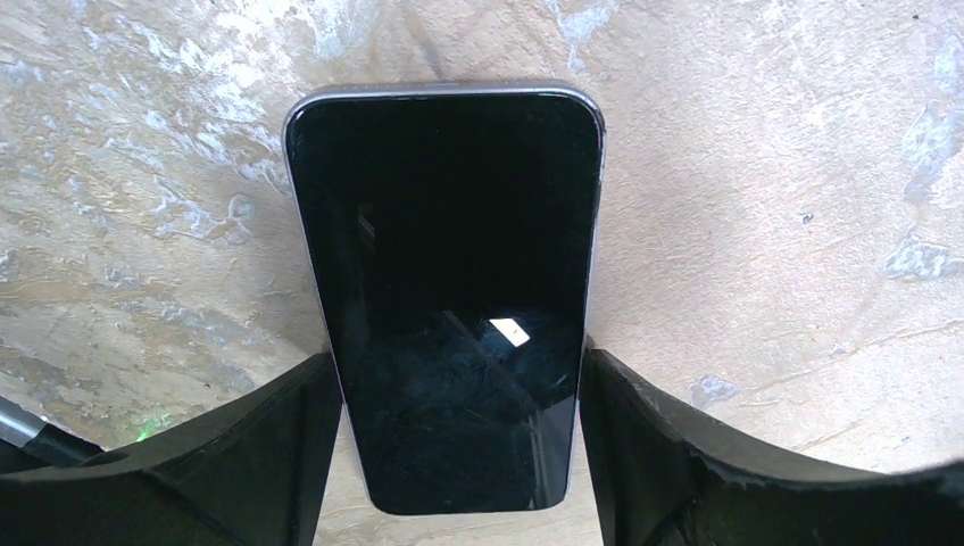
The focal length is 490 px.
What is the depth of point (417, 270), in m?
0.12
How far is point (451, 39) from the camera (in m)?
0.10
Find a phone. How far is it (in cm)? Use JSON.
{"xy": [447, 171], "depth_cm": 10.8}
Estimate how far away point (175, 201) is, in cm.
11.9
